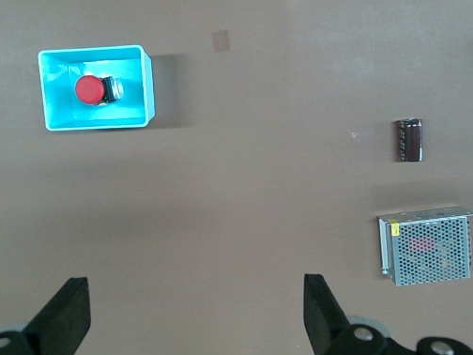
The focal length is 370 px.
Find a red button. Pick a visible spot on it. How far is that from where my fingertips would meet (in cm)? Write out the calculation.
Where the fingertips would meet: pixel (198, 284), depth ≈ 16.4 cm
Red button: pixel (90, 86), depth ≈ 47.9 cm
Forward = object depth − fingertip depth = 47.9 − 16.4 = 31.5 cm
Right of the fingertips ≈ -16.3 cm
Down from the fingertips ≈ -14.1 cm
Total distance = √(forward² + right² + down²) = √(31.5² + (-16.3)² + (-14.1)²) = 38.2 cm
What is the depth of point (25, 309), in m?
0.612
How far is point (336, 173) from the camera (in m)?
0.558
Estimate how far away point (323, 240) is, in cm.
57.3
